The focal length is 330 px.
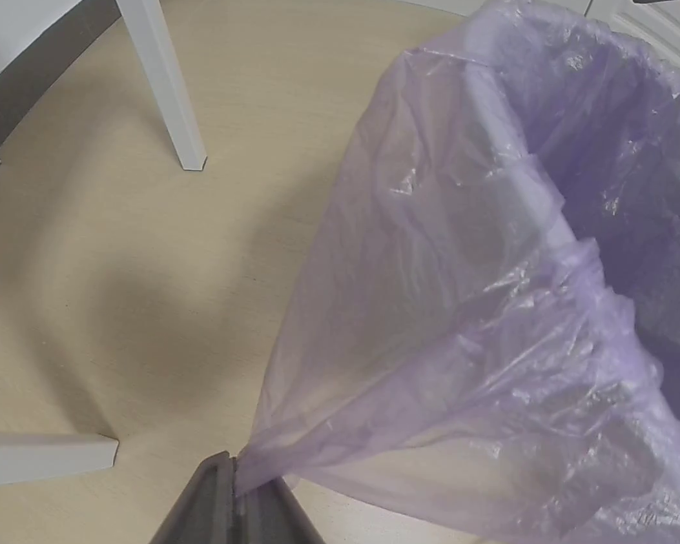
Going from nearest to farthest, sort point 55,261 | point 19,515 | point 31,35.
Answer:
1. point 19,515
2. point 55,261
3. point 31,35

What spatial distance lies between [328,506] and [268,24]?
723 mm

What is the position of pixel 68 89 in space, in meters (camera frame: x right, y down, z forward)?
(-0.453, -0.345, 0.419)

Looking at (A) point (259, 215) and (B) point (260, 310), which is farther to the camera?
(A) point (259, 215)

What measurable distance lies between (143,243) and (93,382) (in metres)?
0.156

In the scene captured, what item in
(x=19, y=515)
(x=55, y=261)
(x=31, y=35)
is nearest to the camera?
(x=19, y=515)

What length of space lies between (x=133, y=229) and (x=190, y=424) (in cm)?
22.0

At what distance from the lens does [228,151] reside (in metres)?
0.383

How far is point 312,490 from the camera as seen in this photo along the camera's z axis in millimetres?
248

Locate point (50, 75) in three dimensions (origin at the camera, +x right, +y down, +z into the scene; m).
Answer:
(-0.505, -0.392, 0.414)

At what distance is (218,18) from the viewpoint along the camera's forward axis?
21.28 inches

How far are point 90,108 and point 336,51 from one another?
412 mm

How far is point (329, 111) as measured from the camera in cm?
43.4

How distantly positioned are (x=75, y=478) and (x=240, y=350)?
199 mm

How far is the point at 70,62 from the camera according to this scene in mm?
452

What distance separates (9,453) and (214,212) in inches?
11.49

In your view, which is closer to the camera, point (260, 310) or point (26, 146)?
point (260, 310)

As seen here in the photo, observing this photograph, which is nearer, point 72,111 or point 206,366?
point 206,366

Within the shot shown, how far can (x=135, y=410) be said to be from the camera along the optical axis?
0.795 ft

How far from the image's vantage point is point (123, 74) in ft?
1.451

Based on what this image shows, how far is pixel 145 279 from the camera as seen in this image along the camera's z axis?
0.297m

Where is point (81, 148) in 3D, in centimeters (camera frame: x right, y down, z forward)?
(-35.0, -18.5, 36.0)

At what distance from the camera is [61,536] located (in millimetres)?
175
